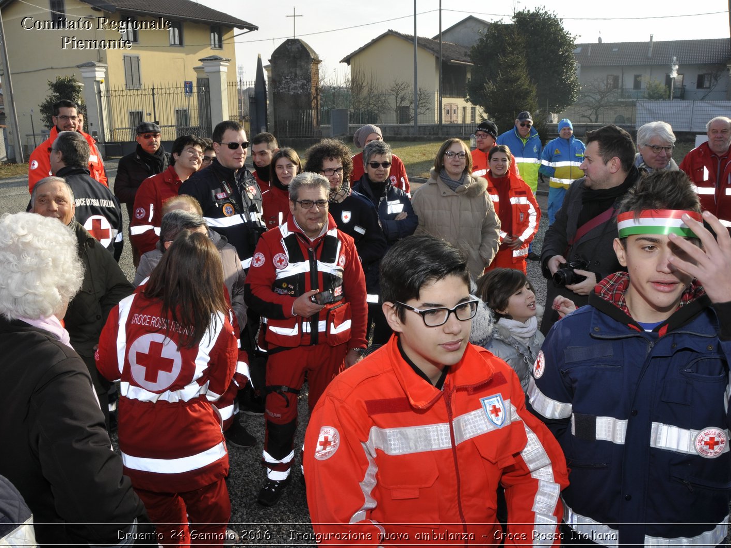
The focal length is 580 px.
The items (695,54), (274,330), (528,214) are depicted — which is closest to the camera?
(274,330)

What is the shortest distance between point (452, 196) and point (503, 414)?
3447mm

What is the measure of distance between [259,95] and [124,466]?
671 inches

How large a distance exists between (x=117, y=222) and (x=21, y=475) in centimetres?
362

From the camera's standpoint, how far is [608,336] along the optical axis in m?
2.01

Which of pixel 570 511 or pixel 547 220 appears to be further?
pixel 547 220

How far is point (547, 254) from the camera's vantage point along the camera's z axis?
12.6 feet

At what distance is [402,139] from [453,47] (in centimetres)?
2221

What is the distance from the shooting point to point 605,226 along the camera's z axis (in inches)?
136

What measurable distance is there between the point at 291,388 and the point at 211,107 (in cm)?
1767

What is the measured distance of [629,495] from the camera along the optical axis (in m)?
1.98

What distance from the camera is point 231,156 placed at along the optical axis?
4.97 meters

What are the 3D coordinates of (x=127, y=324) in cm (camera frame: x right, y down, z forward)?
(-110, 23, 267)

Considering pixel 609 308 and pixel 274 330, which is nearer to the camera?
pixel 609 308

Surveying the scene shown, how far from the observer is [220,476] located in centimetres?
279

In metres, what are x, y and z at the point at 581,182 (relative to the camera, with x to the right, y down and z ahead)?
(1.44, -0.61, 3.85)

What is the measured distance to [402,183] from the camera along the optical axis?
6.15 metres

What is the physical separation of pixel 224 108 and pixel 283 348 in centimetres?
1756

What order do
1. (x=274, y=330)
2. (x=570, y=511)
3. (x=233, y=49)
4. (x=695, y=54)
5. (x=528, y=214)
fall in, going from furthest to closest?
(x=695, y=54), (x=233, y=49), (x=528, y=214), (x=274, y=330), (x=570, y=511)

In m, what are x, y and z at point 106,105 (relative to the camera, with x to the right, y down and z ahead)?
(-9.66, -6.28, 21.59)

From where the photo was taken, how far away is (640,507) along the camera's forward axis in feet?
6.47

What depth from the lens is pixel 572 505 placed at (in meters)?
2.13

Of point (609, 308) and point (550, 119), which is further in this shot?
point (550, 119)
